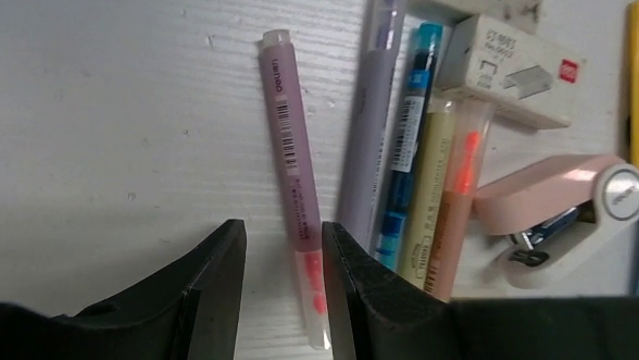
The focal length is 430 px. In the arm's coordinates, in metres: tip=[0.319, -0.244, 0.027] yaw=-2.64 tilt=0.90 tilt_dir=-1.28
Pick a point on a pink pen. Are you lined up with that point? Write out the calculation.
Pink pen: pixel (277, 54)
Where the gripper would land, going straight down: (275, 225)
Offset right in the image ≈ 0.001 m
Offset up in the image ≈ 0.064 m
Image right, in the arm's axes = (cos(yaw), sin(yaw)) = (cos(-2.64), sin(-2.64)) = (-0.877, -0.481)
Image up, in the arm's axes = (-sin(yaw), cos(yaw)) = (0.481, -0.877)
Move = offset right * image right + offset up * image up = 0.001 * (-0.877, -0.481) + 0.064 * (0.481, -0.877) = (0.030, -0.057) m
Target = tip + move = (0.319, -0.244) + (0.030, -0.057) = (0.349, -0.301) m
Distance to move = sqrt(0.030^2 + (-0.057)^2) = 0.064 m
Lined up (within 0.02 m)? 0.064 >= 0.02, so no
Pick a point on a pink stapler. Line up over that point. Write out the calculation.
Pink stapler: pixel (562, 205)
Where the gripper would land, going straight down: (275, 225)
Offset right in the image ≈ 0.109 m
Offset up in the image ≈ 0.006 m
Image right, in the arm's axes = (cos(yaw), sin(yaw)) = (cos(-2.64), sin(-2.64)) = (-0.877, -0.481)
Image up, in the arm's axes = (-sin(yaw), cos(yaw)) = (0.481, -0.877)
Move = offset right * image right + offset up * image up = 0.109 * (-0.877, -0.481) + 0.006 * (0.481, -0.877) = (-0.093, -0.058) m
Target = tip + move = (0.319, -0.244) + (-0.093, -0.058) = (0.226, -0.302) m
Distance to move = sqrt((-0.093)^2 + (-0.058)^2) = 0.110 m
Lined up before the move (within 0.02 m)? 0.110 >= 0.02, so no
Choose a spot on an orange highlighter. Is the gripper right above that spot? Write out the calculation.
Orange highlighter: pixel (475, 114)
Where the gripper would land, going straight down: (275, 225)
Offset right in the image ≈ 0.080 m
Offset up in the image ≈ 0.043 m
Image right, in the arm's axes = (cos(yaw), sin(yaw)) = (cos(-2.64), sin(-2.64)) = (-0.877, -0.481)
Image up, in the arm's axes = (-sin(yaw), cos(yaw)) = (0.481, -0.877)
Move = offset right * image right + offset up * image up = 0.080 * (-0.877, -0.481) + 0.043 * (0.481, -0.877) = (-0.049, -0.076) m
Target = tip + move = (0.319, -0.244) + (-0.049, -0.076) = (0.270, -0.320) m
Distance to move = sqrt((-0.049)^2 + (-0.076)^2) = 0.090 m
Lined up (within 0.02 m)? 0.090 >= 0.02, so no
